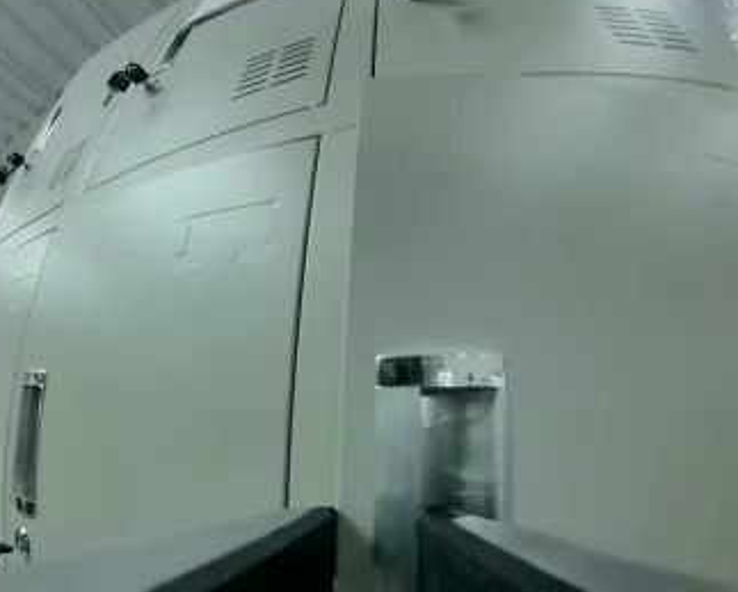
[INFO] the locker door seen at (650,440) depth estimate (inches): 4.3
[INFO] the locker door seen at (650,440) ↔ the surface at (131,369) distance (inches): 10.6
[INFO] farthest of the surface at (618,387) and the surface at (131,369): surface at (131,369)
